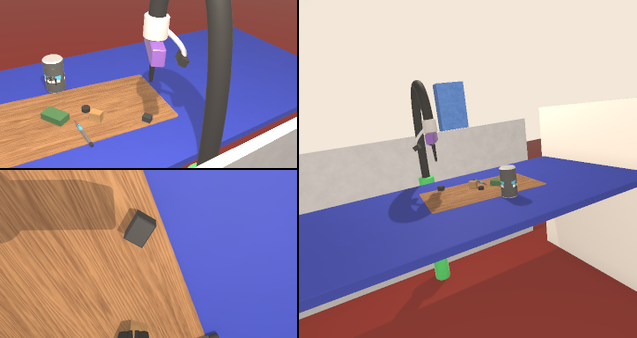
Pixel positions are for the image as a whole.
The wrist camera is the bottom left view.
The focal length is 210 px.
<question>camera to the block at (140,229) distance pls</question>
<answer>That's 199 millimeters.</answer>
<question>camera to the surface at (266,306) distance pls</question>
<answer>That's 275 millimeters.</answer>
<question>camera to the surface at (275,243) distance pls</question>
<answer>That's 231 millimeters.</answer>
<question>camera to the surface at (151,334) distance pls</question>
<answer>That's 296 millimeters.</answer>
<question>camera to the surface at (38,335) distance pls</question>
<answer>That's 296 millimeters.</answer>
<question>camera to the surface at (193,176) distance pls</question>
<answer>That's 198 millimeters.</answer>
